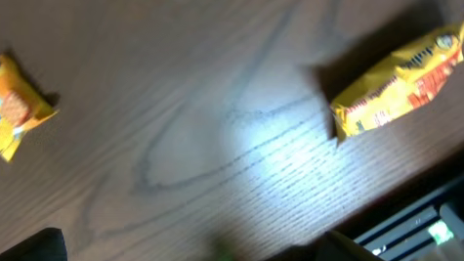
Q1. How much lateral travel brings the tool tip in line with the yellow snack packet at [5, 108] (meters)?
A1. left by 0.144m

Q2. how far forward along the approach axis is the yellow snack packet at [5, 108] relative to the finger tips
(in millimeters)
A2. approximately 160mm

